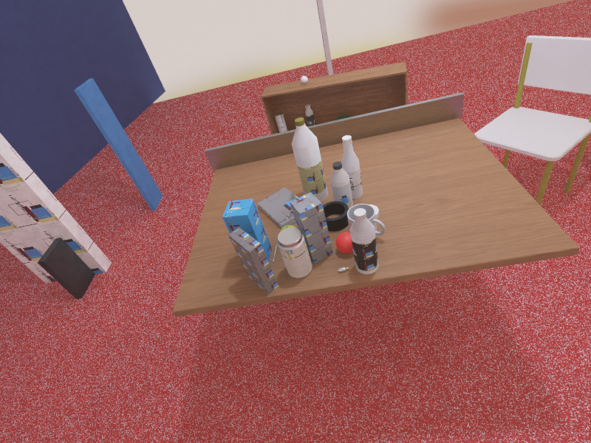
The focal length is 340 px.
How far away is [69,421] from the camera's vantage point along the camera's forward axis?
5.459 feet

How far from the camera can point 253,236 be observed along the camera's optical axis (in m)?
0.996

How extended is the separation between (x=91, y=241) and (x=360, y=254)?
2164 millimetres

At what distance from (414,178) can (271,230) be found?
55.4cm

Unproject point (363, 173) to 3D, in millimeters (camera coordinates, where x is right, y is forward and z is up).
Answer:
(265, 1331, 190)

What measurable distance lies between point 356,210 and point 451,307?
1103 millimetres

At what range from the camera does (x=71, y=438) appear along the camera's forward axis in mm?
1598

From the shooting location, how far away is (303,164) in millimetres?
1152

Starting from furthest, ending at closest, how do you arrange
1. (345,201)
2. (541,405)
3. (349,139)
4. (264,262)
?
(541,405) → (345,201) → (349,139) → (264,262)

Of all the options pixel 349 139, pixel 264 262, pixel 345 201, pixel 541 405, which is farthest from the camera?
pixel 541 405

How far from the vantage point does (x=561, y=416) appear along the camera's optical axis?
1.246m

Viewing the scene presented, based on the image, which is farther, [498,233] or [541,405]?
[541,405]

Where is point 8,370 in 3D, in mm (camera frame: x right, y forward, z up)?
(-1684, 1989, -873)

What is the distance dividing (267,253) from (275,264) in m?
0.044

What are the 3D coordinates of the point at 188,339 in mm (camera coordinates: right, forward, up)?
(-588, 1867, -649)

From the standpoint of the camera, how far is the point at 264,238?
1.059 m

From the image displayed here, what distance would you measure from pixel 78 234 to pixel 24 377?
87.5 centimetres

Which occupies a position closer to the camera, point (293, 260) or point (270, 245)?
point (293, 260)

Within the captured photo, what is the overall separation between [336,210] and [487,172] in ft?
1.758

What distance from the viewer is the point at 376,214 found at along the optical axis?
1.108 meters

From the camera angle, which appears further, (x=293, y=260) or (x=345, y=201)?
(x=345, y=201)

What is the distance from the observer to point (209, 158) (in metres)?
1.582

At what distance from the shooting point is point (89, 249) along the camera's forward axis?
233.3cm
